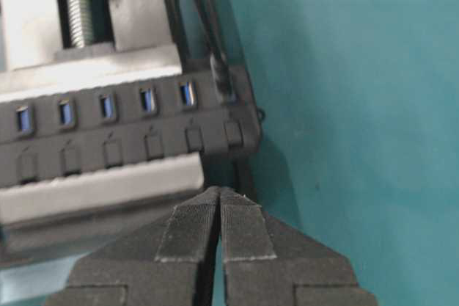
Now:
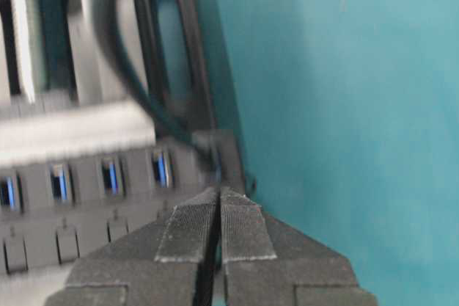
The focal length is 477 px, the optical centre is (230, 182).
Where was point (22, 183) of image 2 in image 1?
[77, 103]
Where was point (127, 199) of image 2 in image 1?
[160, 117]
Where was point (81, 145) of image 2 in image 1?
[123, 77]
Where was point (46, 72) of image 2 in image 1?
[92, 30]
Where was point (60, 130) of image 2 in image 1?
[105, 66]
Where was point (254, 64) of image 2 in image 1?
[258, 34]
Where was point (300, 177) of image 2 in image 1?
[302, 122]
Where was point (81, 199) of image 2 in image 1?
[123, 116]
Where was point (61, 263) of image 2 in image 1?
[107, 168]
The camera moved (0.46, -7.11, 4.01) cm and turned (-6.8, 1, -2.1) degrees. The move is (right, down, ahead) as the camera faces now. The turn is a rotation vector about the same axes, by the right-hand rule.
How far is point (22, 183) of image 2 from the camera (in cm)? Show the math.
Match in image 1: (77, 103)
Lens distortion: small
With the camera's turn undone = (77, 103) rotated by (6.8, -1, 2.1) degrees = (67, 37)
Shift in y = 37 − 183 = -146 px
Pixels from centre = 37 − 182 = -145 px
Depth = (focal length × move down − pixels from centre × move ahead) ÷ shift = (477 × (-7.11) − (-145) × 4.01) ÷ (-146) = (-3391.47 − (-581.45)) ÷ (-146) = -2810.02 ÷ (-146) = 19.2 cm
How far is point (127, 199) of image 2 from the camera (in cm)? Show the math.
Match in image 1: (160, 117)
Lens distortion: small
With the camera's turn undone = (160, 117) rotated by (6.8, -1, 2.1) degrees = (153, 55)
Shift in y = 55 − 199 = -144 px
Pixels from centre = 55 − 182 = -127 px
Depth = (focal length × move down − pixels from centre × move ahead) ÷ shift = (477 × (-7.11) − (-127) × 4.01) ÷ (-144) = (-3391.47 − (-509.27)) ÷ (-144) = -2882.2 ÷ (-144) = 20.0 cm
